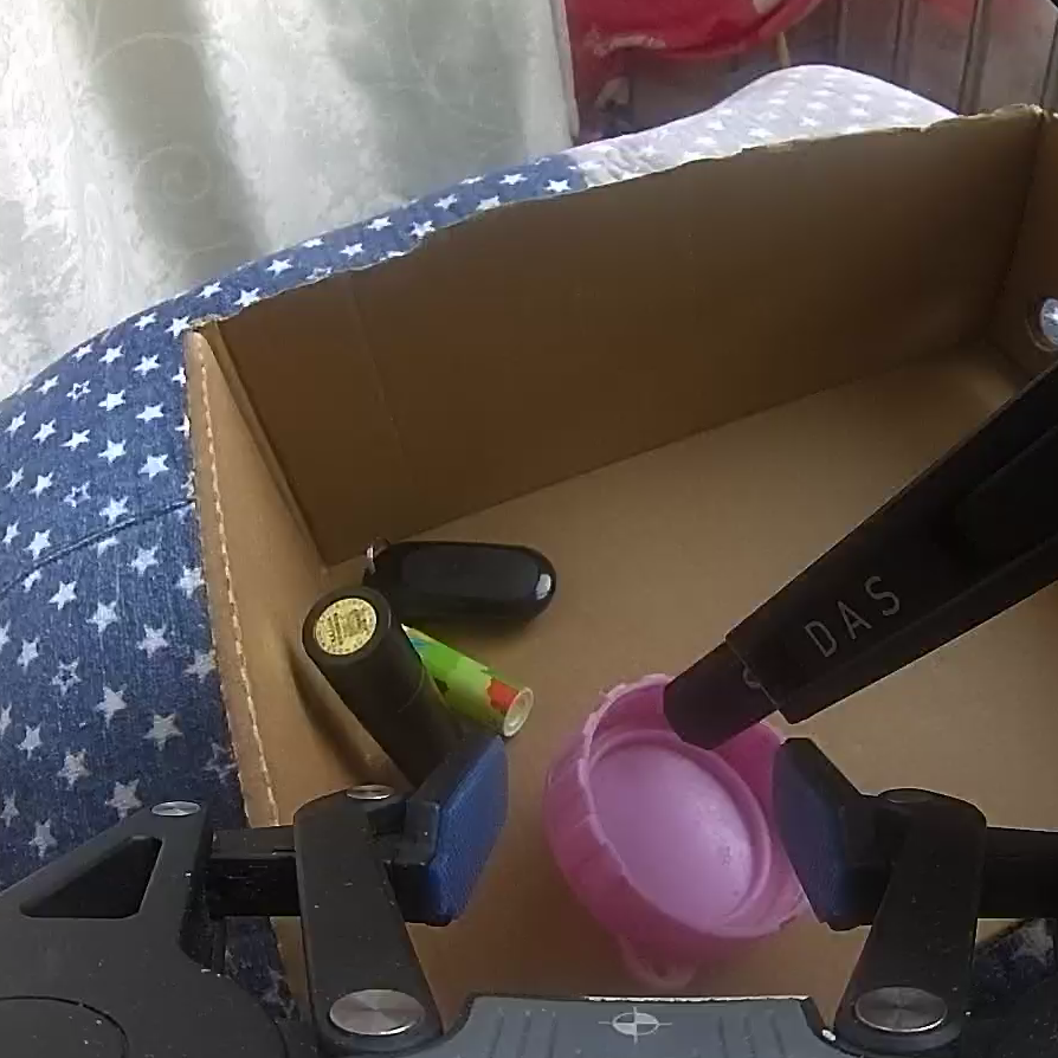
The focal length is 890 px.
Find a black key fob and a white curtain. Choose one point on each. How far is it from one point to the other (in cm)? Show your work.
Black key fob: at (466, 579), depth ~ 26.8 cm
White curtain: at (162, 63), depth ~ 62.2 cm
Gap across the image ~ 57.6 cm
Depth gap = 62.2 - 26.8 = 35.4 cm
Total distance = sqrt(gap across the image**2 + depth gap**2) = sqrt(57.6**2 + 35.4**2) = 67.6 cm
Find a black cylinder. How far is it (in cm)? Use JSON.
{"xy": [384, 678], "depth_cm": 19.2}
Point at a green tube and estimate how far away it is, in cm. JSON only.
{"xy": [476, 684], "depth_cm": 24.4}
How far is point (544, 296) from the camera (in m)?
0.253
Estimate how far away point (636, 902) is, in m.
0.171
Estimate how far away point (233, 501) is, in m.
0.184
